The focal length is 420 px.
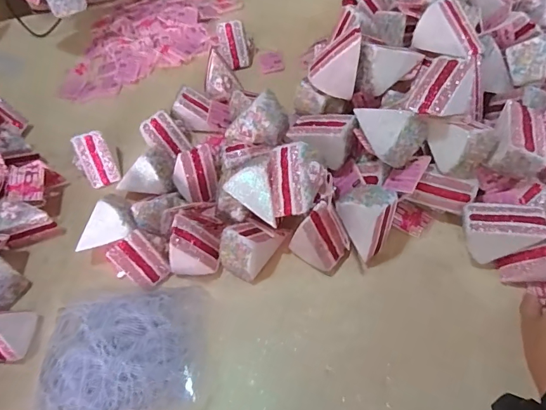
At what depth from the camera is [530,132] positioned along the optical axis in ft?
1.66

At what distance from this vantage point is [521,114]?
1.699 feet

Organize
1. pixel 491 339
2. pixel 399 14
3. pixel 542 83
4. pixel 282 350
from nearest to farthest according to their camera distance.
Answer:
pixel 491 339
pixel 282 350
pixel 542 83
pixel 399 14

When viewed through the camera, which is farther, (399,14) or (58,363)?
(399,14)

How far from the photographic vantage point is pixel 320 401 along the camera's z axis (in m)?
0.48

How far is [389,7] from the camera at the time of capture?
71.0cm

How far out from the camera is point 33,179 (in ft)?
2.24

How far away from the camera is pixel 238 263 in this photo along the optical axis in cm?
55.0

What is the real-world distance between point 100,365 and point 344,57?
19.69 inches

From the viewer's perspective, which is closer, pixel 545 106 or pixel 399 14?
pixel 545 106

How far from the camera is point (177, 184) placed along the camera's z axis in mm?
654

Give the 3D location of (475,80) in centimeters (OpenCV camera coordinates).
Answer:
(27.1, -16.5, 55.2)

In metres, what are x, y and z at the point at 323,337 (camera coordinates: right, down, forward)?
(0.065, 0.170, 0.522)

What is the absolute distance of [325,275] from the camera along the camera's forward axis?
1.825ft

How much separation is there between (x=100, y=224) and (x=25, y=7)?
2.686 ft

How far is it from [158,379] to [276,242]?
231mm

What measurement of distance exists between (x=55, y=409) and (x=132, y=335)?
0.12 meters

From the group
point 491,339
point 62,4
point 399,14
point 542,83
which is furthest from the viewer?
point 62,4

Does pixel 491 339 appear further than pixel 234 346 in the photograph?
No

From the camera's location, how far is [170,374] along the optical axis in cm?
51.2

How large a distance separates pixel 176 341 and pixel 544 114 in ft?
1.84

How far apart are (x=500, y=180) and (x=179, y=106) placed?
1.694ft

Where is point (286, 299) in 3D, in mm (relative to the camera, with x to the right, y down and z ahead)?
(19, 128, 553)
